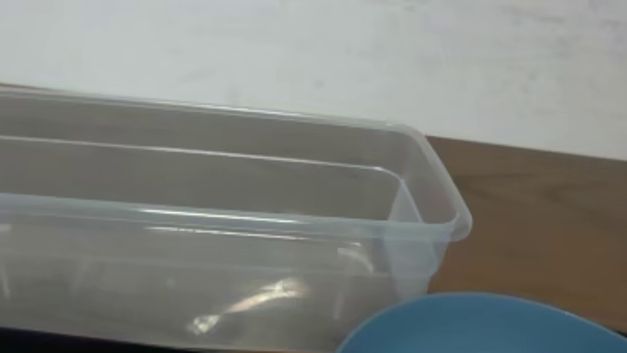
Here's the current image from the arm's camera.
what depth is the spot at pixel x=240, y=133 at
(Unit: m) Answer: 0.374 m
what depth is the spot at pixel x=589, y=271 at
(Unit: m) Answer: 0.440 m
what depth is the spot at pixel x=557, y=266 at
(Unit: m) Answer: 0.441 m
